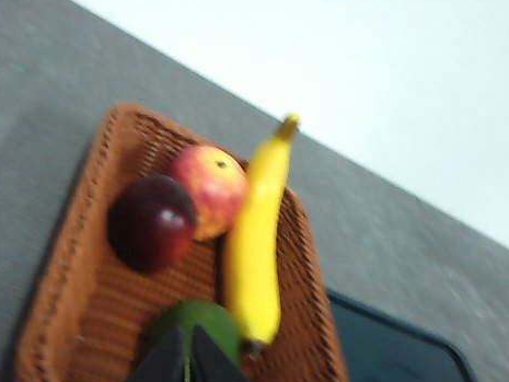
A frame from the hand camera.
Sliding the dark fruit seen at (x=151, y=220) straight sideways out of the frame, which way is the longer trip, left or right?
right

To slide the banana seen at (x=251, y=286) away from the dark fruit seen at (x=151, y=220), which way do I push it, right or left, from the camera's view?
right

